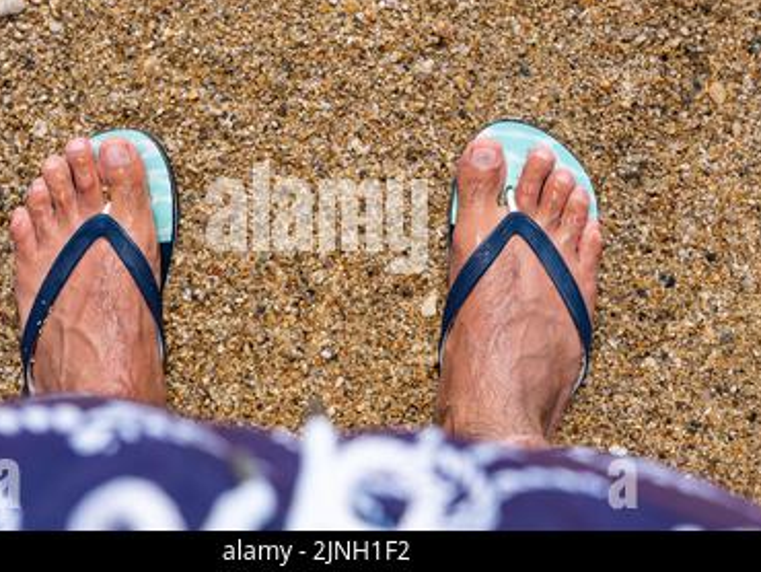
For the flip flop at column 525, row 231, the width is 100 millimeters.
